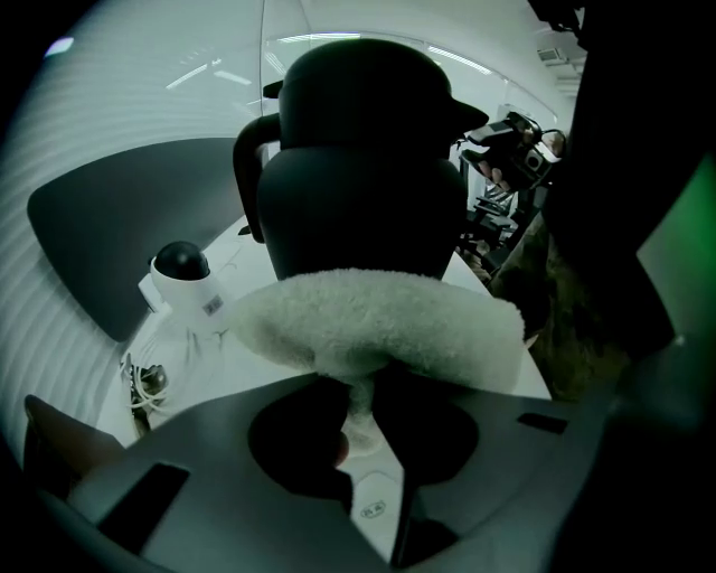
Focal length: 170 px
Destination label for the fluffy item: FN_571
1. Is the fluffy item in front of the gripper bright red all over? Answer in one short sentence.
No, the fluffy item is whitish, not red.
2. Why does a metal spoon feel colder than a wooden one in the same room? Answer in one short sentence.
Metal conducts heat away from your hand faster than wood does.
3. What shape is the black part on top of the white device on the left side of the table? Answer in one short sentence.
The black part is rounded like a ball.
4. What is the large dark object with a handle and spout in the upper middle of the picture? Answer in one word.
Kettle
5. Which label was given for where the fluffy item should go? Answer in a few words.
FN_571
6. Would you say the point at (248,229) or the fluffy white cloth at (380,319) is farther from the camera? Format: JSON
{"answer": "point at (248,229)"}
